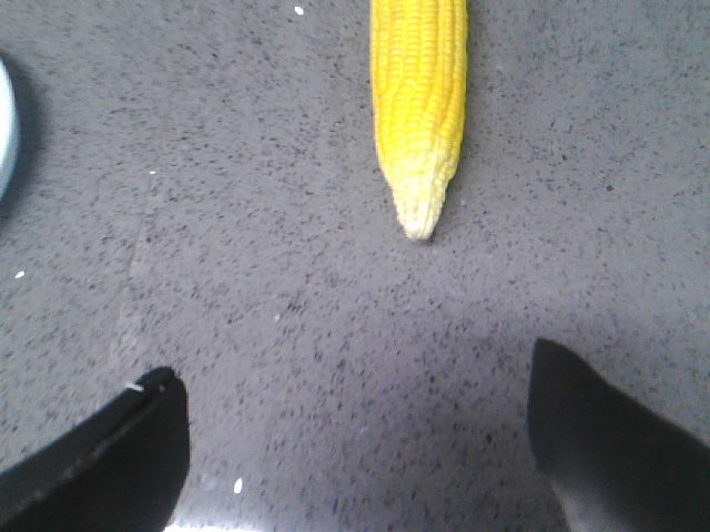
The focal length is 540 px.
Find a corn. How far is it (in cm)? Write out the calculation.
Position in the image: (417, 39)
Edges: (374, 119), (464, 119)
Span in pixels = 464 - 374 = 90 px
Physical span ≈ 4.2 cm
Distance from the camera = focal length * physical span / span in pixels = 540 * 4.2 / 90 = 25.2 cm
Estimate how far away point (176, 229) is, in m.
0.28
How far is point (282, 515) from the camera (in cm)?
22.8
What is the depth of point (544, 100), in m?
0.30
